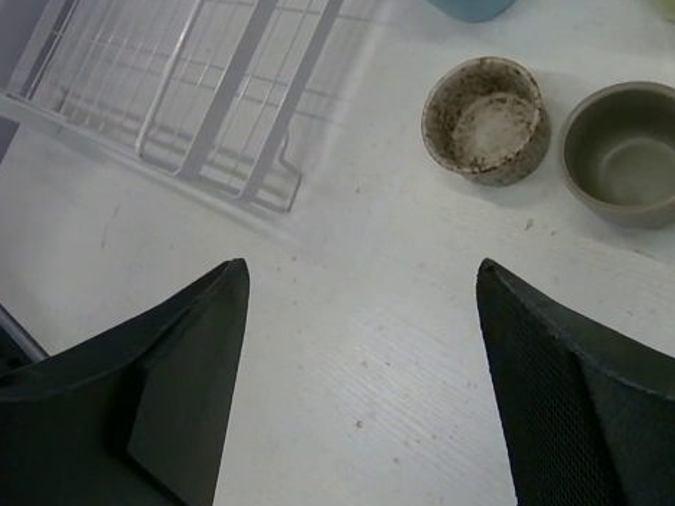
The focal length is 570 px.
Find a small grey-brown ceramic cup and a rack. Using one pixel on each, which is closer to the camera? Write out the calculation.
Small grey-brown ceramic cup: at (636, 141), depth ≈ 30.4 cm
Rack: at (166, 20), depth ≈ 59.1 cm
Compare the depths: 30.4 < 59.1
Closer to the camera: small grey-brown ceramic cup
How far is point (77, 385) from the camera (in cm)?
6.8
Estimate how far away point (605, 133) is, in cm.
29.9
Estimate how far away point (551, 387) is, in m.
0.10
